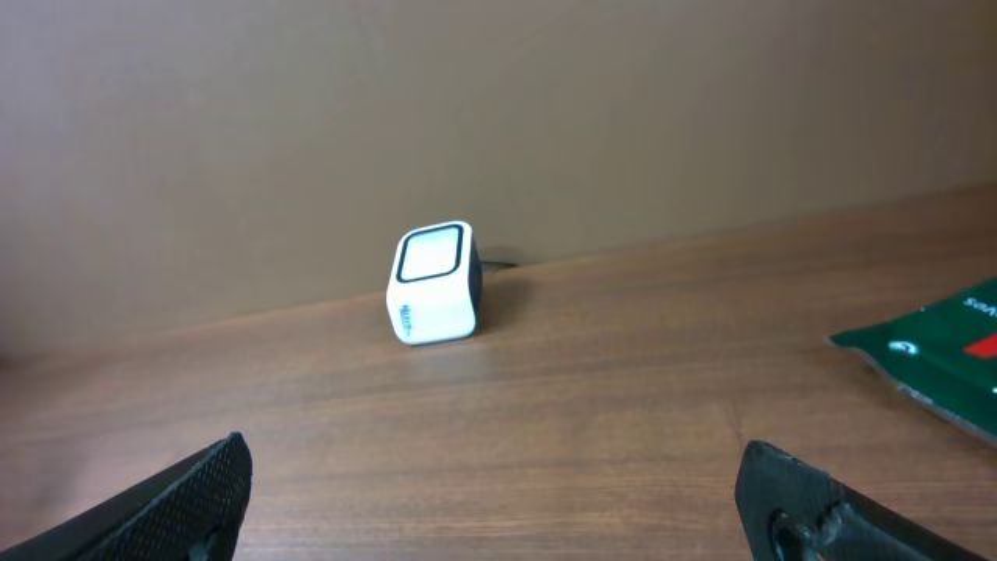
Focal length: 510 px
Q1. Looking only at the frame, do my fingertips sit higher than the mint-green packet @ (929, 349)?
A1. No.

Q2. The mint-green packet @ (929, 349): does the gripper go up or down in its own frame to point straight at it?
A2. Down.

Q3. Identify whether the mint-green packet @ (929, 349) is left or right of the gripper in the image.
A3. Right.

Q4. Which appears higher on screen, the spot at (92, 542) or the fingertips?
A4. The fingertips.

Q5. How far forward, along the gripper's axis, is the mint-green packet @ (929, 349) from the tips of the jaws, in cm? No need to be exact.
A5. About 21 centimetres.

